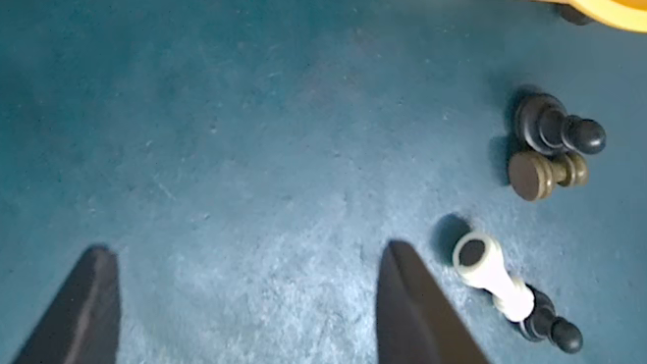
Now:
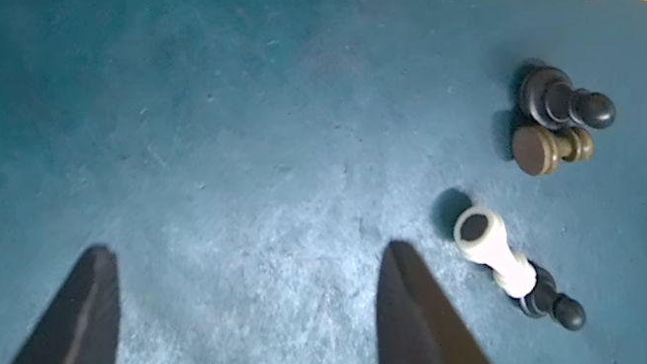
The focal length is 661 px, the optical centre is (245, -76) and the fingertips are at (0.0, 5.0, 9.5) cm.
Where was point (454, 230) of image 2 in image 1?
[452, 255]
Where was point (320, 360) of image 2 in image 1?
out of view
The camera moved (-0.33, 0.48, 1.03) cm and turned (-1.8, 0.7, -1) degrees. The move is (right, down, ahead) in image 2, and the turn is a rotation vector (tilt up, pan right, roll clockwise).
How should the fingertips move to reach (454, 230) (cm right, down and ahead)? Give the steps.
In image 1: (452, 255)
Lens distortion: small
Corrected for the turn = (452, 255) rotated by (1.8, -0.7, 1) degrees = (435, 232)
Disparity in x = 435 - 454 = -19 px
Pixels from centre = 435 - 245 = 190 px
Depth = (focal length * move right - pixels from centre * move ahead) / disparity = (661 * (-0.33) - 190 * 1.03) / (-19) = (-218.13 - 195.7) / (-19) = -413.83 / (-19) = 21.8 cm
Right of the camera ~ 6.9 cm
Down from the camera ~ 9.5 cm
Offset = (right, down, depth) - fingertips = (6.9, 9.5, 21.8) - (0.0, 5.0, 9.5) = (6.9, 4.5, 12.3) cm
Between the fingers? no
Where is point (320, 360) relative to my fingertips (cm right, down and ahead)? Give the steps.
In image 1: out of view, so can't triangulate
Estimated depth ~ 21.2 cm
Right of the camera ~ 2.4 cm
Down from the camera ~ 13.1 cm
Offset = (right, down, depth) - fingertips = (2.4, 13.1, 21.2) - (0.0, 5.0, 9.5) = (2.4, 8.1, 11.7) cm
Between the fingers? no
